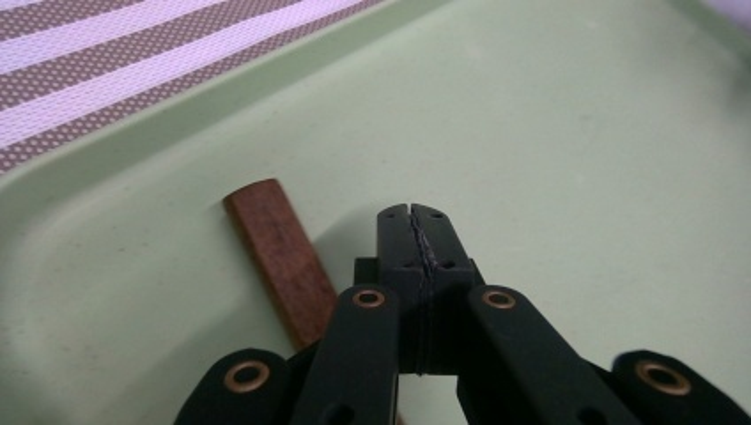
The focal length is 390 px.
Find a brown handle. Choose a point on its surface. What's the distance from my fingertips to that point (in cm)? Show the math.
Where the fingertips would meet: at (408, 238), depth ≈ 11.4 cm
Brown handle: at (282, 261), depth ≈ 10.5 cm
Forward = object depth - fingertip depth = 10.5 - 11.4 = -0.9 cm
Right of the fingertips ≈ -3.5 cm
Down from the fingertips ≈ 0.6 cm
Distance = √(forward² + right² + down²) = √((-0.9)² + (-3.5)² + 0.6²) = 3.7 cm
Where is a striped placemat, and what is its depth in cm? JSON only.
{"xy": [133, 54], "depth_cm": 12.5}
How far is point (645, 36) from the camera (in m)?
0.231
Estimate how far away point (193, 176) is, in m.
0.111
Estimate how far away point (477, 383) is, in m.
0.066
